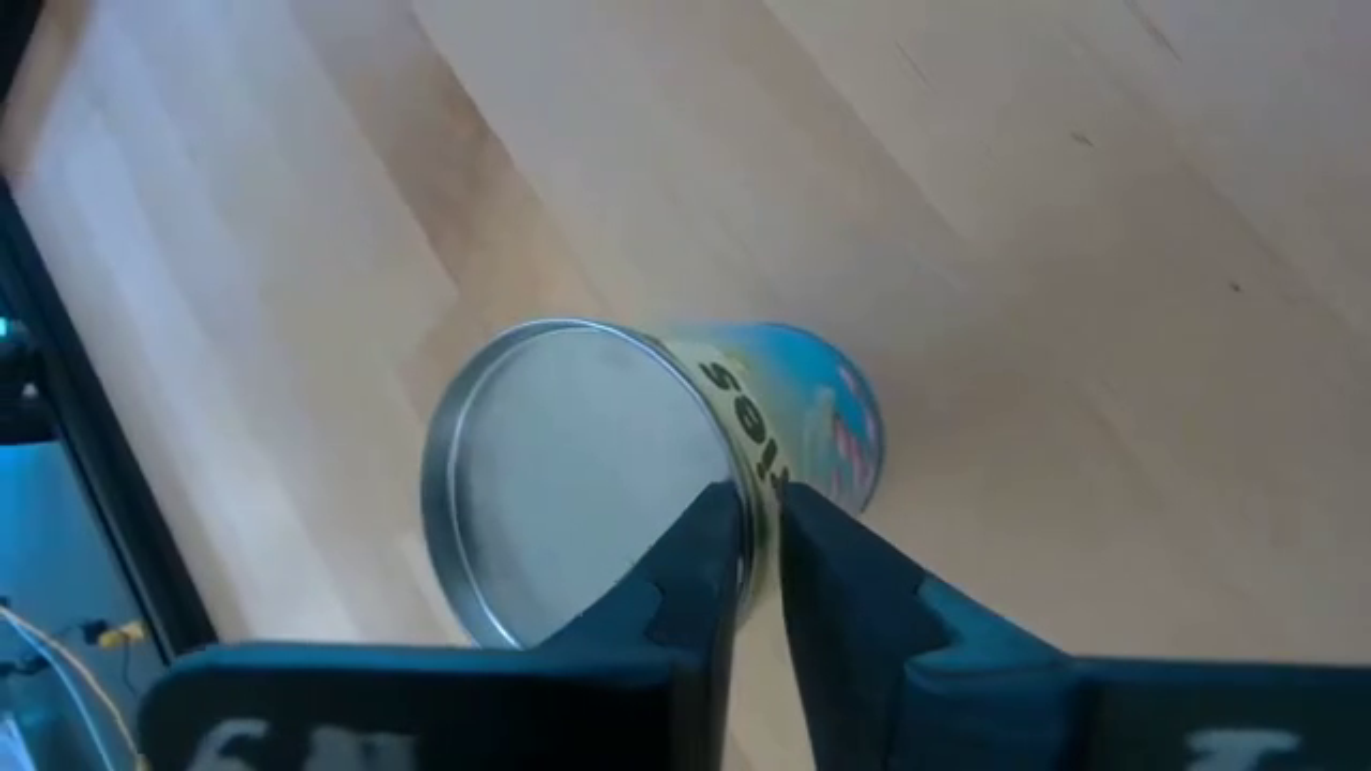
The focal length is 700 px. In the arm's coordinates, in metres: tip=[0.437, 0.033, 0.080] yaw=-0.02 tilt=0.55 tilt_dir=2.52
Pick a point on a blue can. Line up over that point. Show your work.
Blue can: pixel (641, 482)
Going straight down, the gripper lands at: (847, 464)
Gap right in the picture ≈ -0.015 m
Gap up in the picture ≈ 0.006 m (measured in the arm's xy plane; from this camera angle, the point appears below the landing spot)
Picture right, in the arm's axes = (cos(yaw), sin(yaw)) = (cos(-0.02), sin(-0.02)) = (1.000, -0.020)
Picture up, in the arm's axes = (-sin(yaw), cos(yaw)) = (0.020, 1.000)
Move = gap right · picture right + gap up · picture up = -0.015 · (1.000, -0.020) + 0.006 · (0.020, 1.000) = (-0.015, 0.006) m
Goal = tip + move = (0.437, 0.033) + (-0.015, 0.006) = (0.422, 0.039) m
Length of the move = √((-0.015)² + 0.006²) = 0.016 m
Lined up before moving (within 0.02 m)? 0.016 < 0.02, so yes
